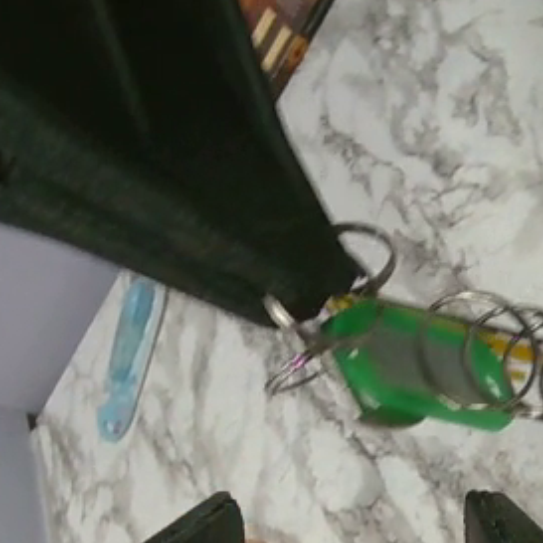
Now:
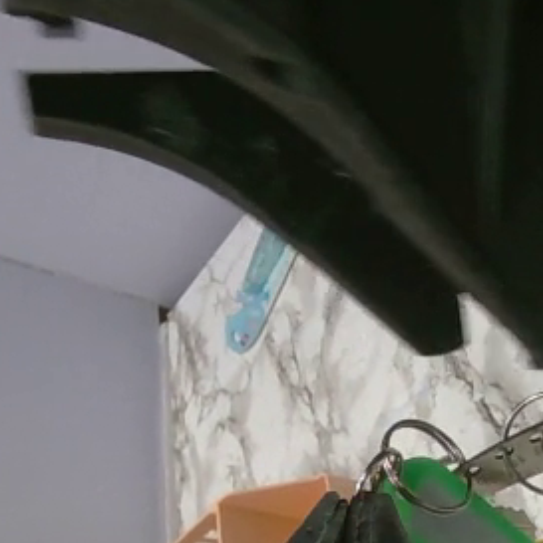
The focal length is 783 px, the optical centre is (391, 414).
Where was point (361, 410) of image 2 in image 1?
[241, 472]
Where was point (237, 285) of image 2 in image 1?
[103, 375]
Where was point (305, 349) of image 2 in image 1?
[178, 423]
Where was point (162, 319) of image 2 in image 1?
[31, 425]
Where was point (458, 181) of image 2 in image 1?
moved
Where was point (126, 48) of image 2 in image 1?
out of view
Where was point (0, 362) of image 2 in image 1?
out of view
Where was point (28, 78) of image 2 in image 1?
moved
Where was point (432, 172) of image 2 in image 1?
moved
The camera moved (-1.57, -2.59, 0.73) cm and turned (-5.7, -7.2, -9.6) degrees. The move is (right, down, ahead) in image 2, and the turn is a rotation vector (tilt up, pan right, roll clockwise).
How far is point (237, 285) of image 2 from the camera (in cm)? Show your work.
Same point in image 1: (103, 375)
Lens distortion: small
Corrected for the turn = (103, 375) rotated by (5.7, 7.2, 9.6) degrees = (224, 261)
Disparity in y = 261 - 285 = -24 px
Pixels from centre = 261 - 414 = -153 px
Depth = (focal length * move down - pixels from centre * move ahead) / disparity = (783 * (-2.59) - (-153) * 0.73) / (-24) = (-2027.97 - (-111.69)) / (-24) = -1916.28 / (-24) = 79.8 cm
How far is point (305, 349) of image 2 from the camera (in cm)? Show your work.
Same point in image 1: (178, 423)
Lens distortion: small
Corrected for the turn = (178, 423) rotated by (5.7, 7.2, 9.6) degrees = (287, 319)
Disparity in y = 319 - 349 = -30 px
Pixels from centre = 319 - 414 = -95 px
Depth = (focal length * move down - pixels from centre * move ahead) / disparity = (783 * (-2.59) - (-95) * 0.73) / (-30) = (-2027.97 - (-69.35)) / (-30) = -1958.62 / (-30) = 65.3 cm
